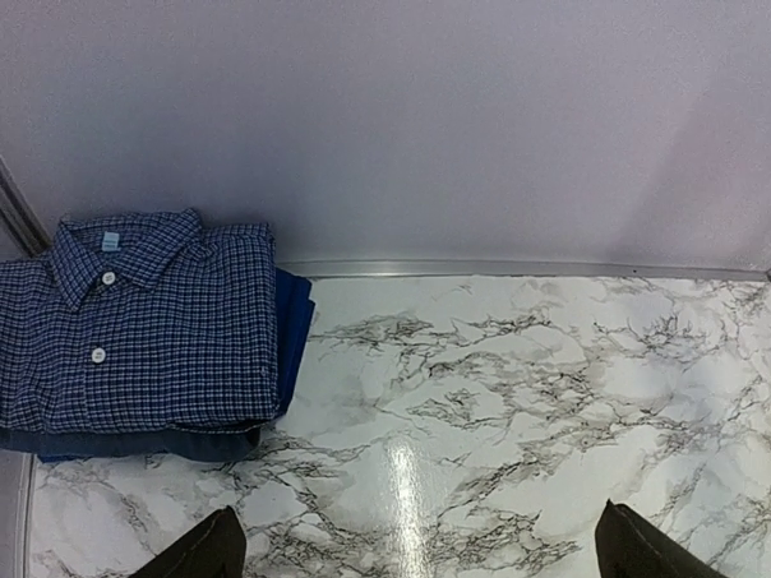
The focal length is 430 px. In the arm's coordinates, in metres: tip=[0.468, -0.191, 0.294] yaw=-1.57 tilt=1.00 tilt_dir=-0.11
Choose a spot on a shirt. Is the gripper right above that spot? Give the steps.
Shirt: at (137, 328)
Going straight down, the gripper lands at: (369, 551)
Offset right in the image: about -0.203 m
Offset up in the image: about 0.149 m
Image right, in the arm's axes = (cos(yaw), sin(yaw)) = (cos(-1.57), sin(-1.57)) = (0.001, -1.000)
Image up, in the arm's axes = (-sin(yaw), cos(yaw)) = (1.000, 0.001)
Move = offset right * image right + offset up * image up = -0.203 * (0.001, -1.000) + 0.149 * (1.000, 0.001) = (0.149, 0.203) m
Target = tip + move = (0.468, -0.191) + (0.149, 0.203) = (0.617, 0.012) m
Distance to move = sqrt(0.149^2 + 0.203^2) = 0.252 m
Lined up (within 0.02 m)? 0.252 >= 0.02, so no
